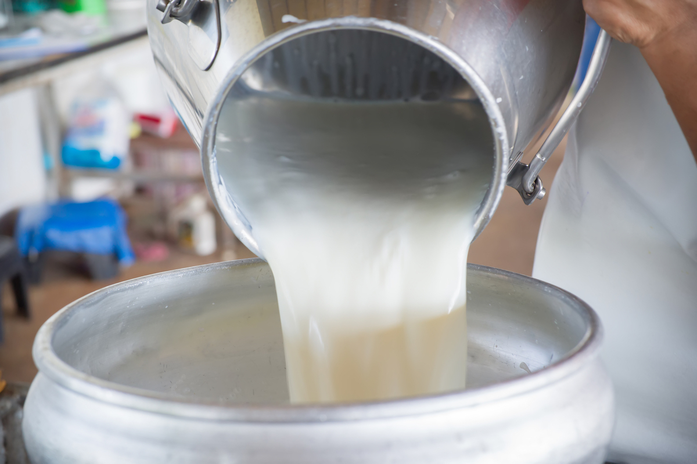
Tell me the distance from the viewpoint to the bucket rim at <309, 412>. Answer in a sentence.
The camera is 66.2 centimeters from the bucket rim at <309, 412>.

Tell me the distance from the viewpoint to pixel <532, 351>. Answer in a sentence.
The camera is 91.6 centimeters from pixel <532, 351>.

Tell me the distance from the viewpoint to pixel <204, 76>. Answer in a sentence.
The camera is 86.4 centimeters from pixel <204, 76>.

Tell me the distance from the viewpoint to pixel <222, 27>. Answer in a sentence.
The camera is 83.9 centimeters from pixel <222, 27>.

